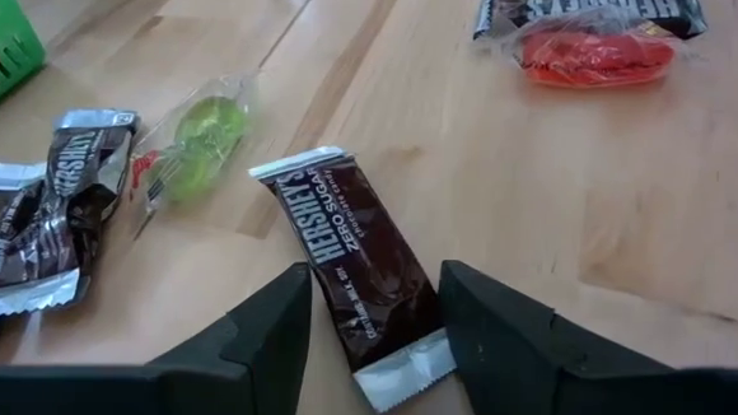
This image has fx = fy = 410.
<question>How far forward until the jaws are level with the chocolate bar seen at (666, 5)? No need to be exact. Answer in a sentence.</question>
<answer>Only counting the approach direction, the chocolate bar seen at (666, 5) is forward of the fingertip plane by 60 millimetres.</answer>
<question>How much higher or lower than the tool line is the chocolate bar seen at (666, 5), as seen by the wrist camera? No need to be exact. Answer in a sentence.</question>
<answer>The TCP, moving up or down in the tool frame to center on the chocolate bar seen at (666, 5), needs to go 73 millimetres up.</answer>
<question>Lateral offset, tool tip to the chocolate bar seen at (666, 5)? No need to be exact. Answer in a sentence.</question>
<answer>Measured left/right from the fingertips, the chocolate bar seen at (666, 5) sits 102 millimetres to the right.</answer>
